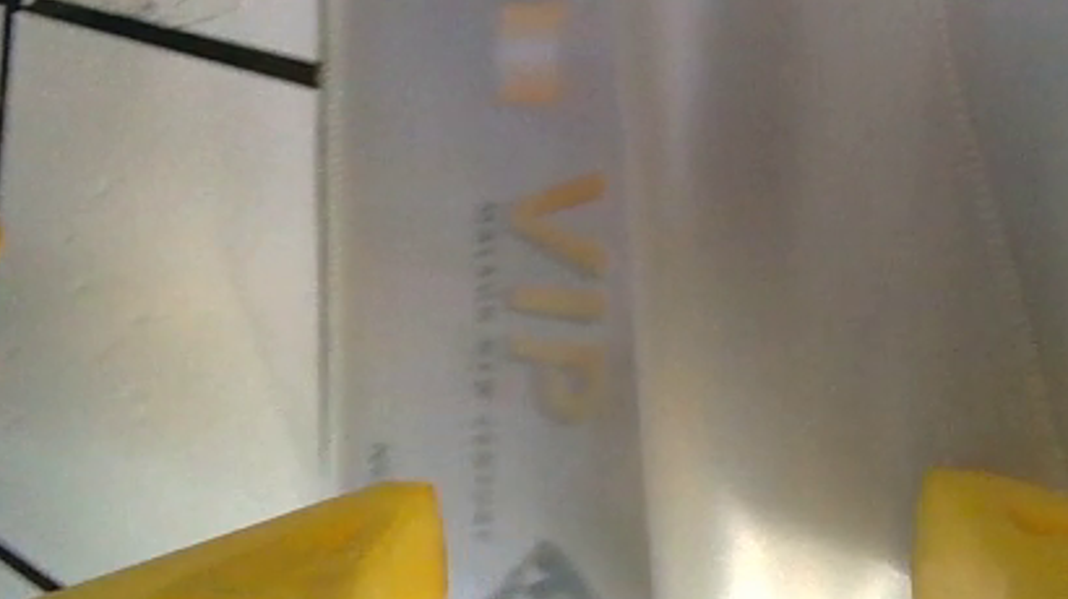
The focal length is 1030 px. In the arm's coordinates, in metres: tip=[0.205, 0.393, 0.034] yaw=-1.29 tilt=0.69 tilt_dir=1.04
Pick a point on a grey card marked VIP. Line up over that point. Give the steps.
Grey card marked VIP: pixel (483, 274)
Where the gripper would land: (716, 506)
Error right in the image ≈ -0.029 m
Error up in the image ≈ 0.022 m
Image right, in the arm's axes = (cos(yaw), sin(yaw)) = (cos(-1.29), sin(-1.29)) = (0.277, -0.961)
Image up, in the arm's axes = (-sin(yaw), cos(yaw)) = (0.961, 0.277)
Move = error right * image right + error up * image up = -0.029 * (0.277, -0.961) + 0.022 * (0.961, 0.277) = (0.013, 0.034) m
Goal = tip + move = (0.205, 0.393) + (0.013, 0.034) = (0.218, 0.427) m
Distance to move = sqrt(0.013^2 + 0.034^2) = 0.036 m
Lined up to begin with (within 0.02 m)? 0.036 >= 0.02, so no
